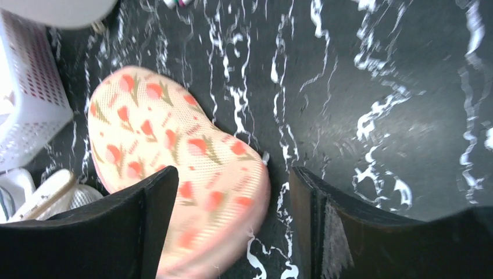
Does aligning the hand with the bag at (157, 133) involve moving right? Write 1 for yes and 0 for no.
0
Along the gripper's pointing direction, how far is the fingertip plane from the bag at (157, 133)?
13.7 cm
